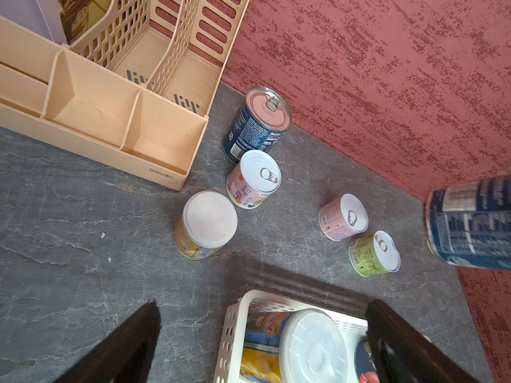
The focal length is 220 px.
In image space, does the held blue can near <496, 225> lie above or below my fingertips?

Above.

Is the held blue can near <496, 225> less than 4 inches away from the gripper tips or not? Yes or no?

No.

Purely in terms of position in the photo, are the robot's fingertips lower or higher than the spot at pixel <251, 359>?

Higher.

